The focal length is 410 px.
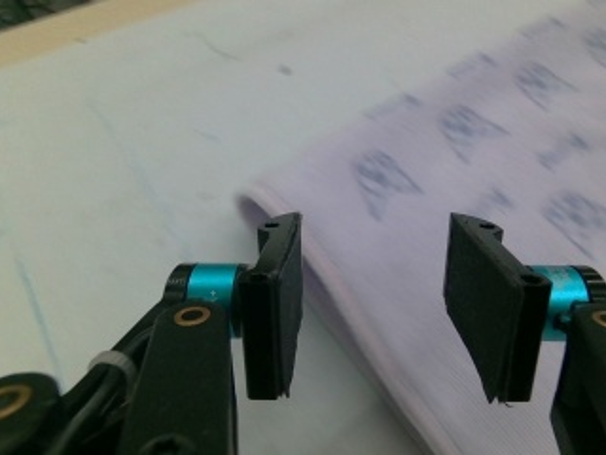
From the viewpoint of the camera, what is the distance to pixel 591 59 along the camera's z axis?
21.3cm

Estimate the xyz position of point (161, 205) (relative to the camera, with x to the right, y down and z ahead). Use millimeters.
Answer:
(-58, -9, 176)

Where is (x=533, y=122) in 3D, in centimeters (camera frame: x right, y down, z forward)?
(11.1, -5.1, 19.0)

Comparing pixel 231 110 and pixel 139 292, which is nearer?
pixel 139 292

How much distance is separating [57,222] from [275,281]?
0.137 metres

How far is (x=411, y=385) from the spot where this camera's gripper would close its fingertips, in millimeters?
49

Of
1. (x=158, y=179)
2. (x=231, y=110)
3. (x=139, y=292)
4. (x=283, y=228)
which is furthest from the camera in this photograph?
(x=231, y=110)

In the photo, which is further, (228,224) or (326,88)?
(326,88)

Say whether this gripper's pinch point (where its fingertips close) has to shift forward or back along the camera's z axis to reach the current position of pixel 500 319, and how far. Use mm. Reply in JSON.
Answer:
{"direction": "back", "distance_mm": 38}

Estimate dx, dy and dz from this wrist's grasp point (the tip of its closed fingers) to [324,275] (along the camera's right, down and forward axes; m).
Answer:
(-0.010, 0.010, 0.039)

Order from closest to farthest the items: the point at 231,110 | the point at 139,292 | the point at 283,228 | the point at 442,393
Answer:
the point at 283,228
the point at 442,393
the point at 139,292
the point at 231,110

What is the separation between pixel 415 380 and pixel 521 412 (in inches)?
1.32

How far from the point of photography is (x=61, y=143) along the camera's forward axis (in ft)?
0.659

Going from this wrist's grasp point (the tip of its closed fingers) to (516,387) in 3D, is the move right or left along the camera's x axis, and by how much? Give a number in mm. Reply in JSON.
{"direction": "right", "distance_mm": 20}

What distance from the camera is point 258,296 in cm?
7.6

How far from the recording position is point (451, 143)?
0.608 ft

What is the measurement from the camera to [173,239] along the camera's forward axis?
0.166 metres

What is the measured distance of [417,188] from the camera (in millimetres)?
172

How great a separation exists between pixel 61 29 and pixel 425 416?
11.73 inches

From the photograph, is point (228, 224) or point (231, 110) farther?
point (231, 110)

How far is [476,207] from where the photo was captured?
0.165m

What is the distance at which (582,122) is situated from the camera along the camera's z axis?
188mm

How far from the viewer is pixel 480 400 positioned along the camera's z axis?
0.409 ft

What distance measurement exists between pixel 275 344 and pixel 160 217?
11.2 cm

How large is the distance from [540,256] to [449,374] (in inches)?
2.37

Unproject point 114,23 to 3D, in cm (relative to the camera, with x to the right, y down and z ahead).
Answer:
(-11.4, -12.4, 25.9)

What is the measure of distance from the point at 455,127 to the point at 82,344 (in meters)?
0.177
